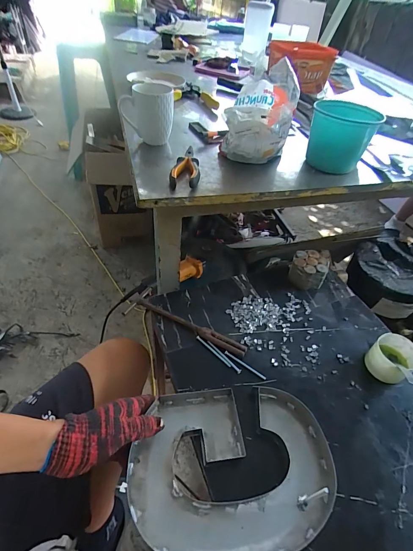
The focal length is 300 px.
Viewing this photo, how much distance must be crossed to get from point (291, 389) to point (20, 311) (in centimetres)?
118.4

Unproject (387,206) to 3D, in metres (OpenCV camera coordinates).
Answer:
(1.233, -0.472, 2.061)

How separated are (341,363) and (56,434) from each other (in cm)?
43.9

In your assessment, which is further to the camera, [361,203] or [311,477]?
[361,203]

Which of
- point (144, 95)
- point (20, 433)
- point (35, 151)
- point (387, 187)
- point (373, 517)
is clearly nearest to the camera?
point (20, 433)

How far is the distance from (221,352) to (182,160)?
0.366 meters

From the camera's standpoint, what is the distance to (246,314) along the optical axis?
57.0 cm

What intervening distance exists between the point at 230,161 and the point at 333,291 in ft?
1.154

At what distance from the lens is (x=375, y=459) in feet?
1.374

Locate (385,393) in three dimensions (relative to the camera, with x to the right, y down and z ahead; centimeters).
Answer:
(28.9, 19.1, 48.7)

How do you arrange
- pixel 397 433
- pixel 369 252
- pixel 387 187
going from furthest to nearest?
pixel 369 252 > pixel 387 187 > pixel 397 433

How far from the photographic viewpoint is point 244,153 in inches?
23.54

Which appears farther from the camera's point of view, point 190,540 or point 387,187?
point 387,187

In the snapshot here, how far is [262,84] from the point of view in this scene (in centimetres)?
58.0

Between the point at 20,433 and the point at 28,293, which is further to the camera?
the point at 28,293

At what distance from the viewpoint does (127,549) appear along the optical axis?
29.93 inches

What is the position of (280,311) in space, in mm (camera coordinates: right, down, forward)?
(142, 70, 582)

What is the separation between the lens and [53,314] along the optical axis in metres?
1.242

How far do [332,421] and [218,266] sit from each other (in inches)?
24.12

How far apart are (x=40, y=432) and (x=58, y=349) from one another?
87.0 cm

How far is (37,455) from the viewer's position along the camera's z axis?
0.338m

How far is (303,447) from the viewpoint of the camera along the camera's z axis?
16.57 inches

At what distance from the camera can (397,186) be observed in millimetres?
652
